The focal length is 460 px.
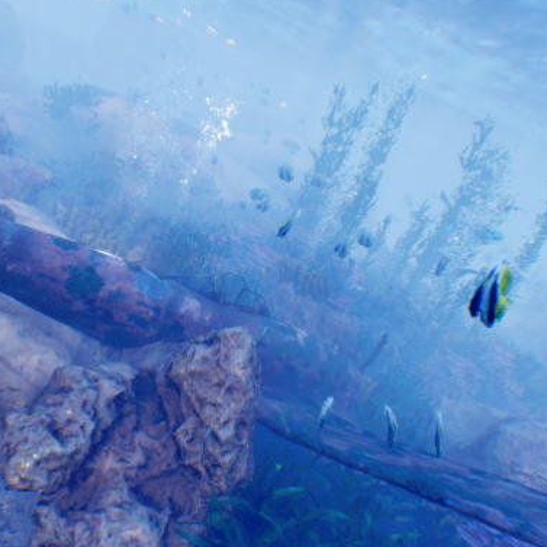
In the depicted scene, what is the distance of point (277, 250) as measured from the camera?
18.1 m

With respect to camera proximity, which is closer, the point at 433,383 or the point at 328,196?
the point at 433,383

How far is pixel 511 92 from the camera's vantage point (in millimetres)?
29779

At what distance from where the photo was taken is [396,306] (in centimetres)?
2033

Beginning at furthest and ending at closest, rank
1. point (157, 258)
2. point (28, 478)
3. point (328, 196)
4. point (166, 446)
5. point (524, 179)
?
point (524, 179)
point (328, 196)
point (157, 258)
point (166, 446)
point (28, 478)

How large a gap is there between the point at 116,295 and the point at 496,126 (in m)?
41.2

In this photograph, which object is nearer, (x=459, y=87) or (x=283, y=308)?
(x=283, y=308)

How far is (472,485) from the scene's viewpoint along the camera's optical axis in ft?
21.9

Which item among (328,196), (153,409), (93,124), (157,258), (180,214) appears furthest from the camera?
(328,196)

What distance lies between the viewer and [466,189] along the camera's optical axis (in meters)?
20.2

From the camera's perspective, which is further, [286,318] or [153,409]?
[286,318]

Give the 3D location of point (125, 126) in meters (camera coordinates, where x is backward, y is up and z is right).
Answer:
(-21.18, 7.04, -7.15)

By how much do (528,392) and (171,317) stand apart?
13.0 m

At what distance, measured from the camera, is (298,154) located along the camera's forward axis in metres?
43.8

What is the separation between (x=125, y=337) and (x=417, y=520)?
5532mm

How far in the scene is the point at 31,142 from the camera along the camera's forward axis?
17634 mm

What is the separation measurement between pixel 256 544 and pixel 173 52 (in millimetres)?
48766

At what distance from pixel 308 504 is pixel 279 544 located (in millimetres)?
1087

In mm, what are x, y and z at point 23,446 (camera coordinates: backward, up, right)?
(-4558, -1793, -2605)

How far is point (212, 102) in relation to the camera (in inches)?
1844

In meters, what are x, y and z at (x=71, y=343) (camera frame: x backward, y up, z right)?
(-7.26, -1.14, -3.34)

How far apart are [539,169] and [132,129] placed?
4610 cm

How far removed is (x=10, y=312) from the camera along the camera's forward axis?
653 centimetres
